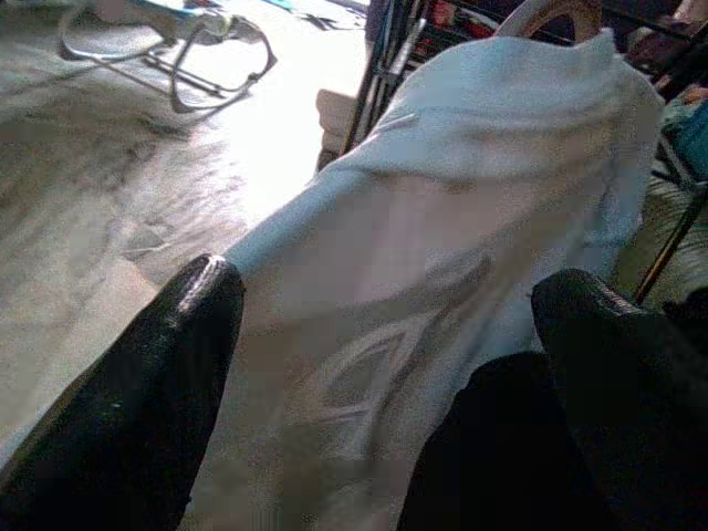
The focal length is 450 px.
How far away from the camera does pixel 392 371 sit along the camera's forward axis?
0.721ft

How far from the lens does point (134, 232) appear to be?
100.7 cm

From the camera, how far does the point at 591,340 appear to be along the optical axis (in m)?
0.079

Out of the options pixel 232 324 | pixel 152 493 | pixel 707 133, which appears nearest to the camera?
pixel 152 493

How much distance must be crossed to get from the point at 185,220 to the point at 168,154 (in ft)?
0.916

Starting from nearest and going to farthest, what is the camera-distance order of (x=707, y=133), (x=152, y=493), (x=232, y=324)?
(x=152, y=493) → (x=232, y=324) → (x=707, y=133)

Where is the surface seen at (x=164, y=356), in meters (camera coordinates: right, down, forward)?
(-0.027, 0.014, 0.064)

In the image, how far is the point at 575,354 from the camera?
85mm

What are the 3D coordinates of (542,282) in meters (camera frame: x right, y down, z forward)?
(0.042, 0.005, 0.100)

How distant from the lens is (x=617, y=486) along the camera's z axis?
0.072 m

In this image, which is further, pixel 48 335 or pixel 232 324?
pixel 48 335

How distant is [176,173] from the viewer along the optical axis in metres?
1.186

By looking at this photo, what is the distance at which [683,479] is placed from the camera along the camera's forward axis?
0.062 m

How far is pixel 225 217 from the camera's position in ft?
3.660

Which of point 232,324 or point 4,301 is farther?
point 4,301

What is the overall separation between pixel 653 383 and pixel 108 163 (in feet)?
4.270

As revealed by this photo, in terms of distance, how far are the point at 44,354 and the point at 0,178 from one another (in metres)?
0.503

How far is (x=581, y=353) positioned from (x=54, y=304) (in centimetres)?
97.6

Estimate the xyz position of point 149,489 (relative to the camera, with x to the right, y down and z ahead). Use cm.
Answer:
(-2.8, 3.1, 6.1)

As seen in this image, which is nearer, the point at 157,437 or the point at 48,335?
the point at 157,437

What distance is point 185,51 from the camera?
1278mm

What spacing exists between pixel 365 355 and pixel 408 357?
0.090ft

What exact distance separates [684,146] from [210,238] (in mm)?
1099
